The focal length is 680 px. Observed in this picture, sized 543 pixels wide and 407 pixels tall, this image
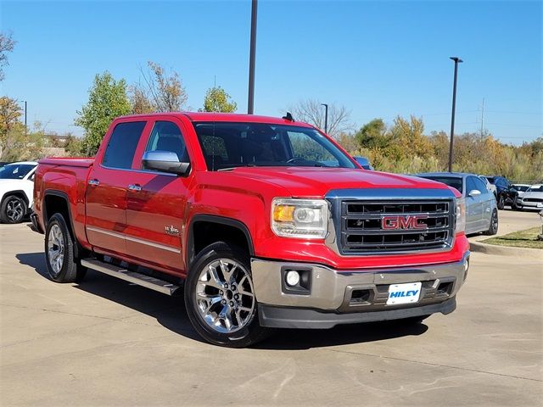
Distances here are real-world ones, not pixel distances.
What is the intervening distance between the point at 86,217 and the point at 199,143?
2.10 meters

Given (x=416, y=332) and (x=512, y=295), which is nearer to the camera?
(x=416, y=332)

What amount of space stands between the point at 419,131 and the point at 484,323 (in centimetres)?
6011

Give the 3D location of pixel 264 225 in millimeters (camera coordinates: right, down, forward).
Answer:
(-55, 171, 5148)

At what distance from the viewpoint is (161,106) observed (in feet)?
108

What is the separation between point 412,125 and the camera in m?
65.0

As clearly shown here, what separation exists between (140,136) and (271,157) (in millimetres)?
1515

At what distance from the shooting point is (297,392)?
4500mm

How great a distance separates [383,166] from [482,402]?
37784mm

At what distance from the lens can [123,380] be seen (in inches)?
185

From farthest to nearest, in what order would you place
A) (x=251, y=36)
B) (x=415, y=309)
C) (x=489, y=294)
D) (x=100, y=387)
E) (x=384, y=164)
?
1. (x=384, y=164)
2. (x=251, y=36)
3. (x=489, y=294)
4. (x=415, y=309)
5. (x=100, y=387)

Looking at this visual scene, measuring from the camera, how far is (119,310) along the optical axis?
6949 millimetres

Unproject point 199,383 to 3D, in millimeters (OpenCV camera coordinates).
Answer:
(-491, 1234, 4641)

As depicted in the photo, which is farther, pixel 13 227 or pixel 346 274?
pixel 13 227

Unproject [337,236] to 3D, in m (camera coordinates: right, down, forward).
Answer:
(0.49, 0.25, 5.09)

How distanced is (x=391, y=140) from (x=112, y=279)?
57.8 metres

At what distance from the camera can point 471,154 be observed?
58.8 metres

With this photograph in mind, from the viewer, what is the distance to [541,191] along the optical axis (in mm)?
28703

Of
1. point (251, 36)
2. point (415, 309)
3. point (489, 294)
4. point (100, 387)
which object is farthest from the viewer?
point (251, 36)

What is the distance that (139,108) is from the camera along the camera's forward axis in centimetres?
3375

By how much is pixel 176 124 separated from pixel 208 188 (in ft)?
3.54

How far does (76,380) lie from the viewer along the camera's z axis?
4.72 m

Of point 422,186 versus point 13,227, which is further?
point 13,227
